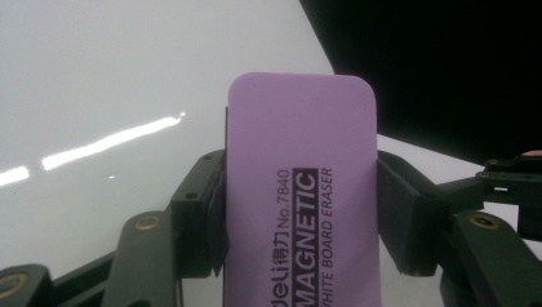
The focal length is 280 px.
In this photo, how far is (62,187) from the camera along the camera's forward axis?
5.51 inches

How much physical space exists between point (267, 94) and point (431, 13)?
475 mm

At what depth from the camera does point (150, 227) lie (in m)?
0.063

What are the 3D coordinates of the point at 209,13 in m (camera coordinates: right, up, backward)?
(-0.050, 0.115, -0.229)

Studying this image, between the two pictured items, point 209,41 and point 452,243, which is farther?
point 209,41

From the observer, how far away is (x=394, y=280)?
0.803ft

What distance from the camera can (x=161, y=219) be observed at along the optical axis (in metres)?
0.066

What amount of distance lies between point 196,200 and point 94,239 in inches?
4.37

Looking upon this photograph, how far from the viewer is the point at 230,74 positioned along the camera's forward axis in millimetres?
226

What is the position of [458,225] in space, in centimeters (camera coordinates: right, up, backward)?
(4.0, -1.5, -5.9)

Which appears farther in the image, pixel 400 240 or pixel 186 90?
pixel 186 90

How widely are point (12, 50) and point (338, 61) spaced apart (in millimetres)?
318

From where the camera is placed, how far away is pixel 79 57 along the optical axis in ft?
0.525

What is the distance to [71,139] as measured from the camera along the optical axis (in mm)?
147

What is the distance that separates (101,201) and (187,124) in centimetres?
7.1

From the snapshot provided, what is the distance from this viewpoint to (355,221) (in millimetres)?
83

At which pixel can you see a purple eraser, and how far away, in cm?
[301, 192], 8.2 cm

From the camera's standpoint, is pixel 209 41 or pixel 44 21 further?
pixel 209 41
